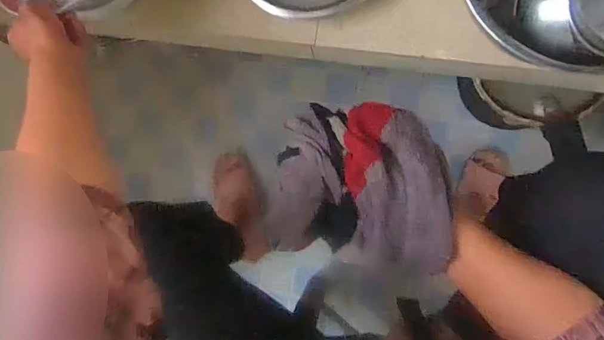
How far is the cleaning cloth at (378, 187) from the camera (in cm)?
41.1
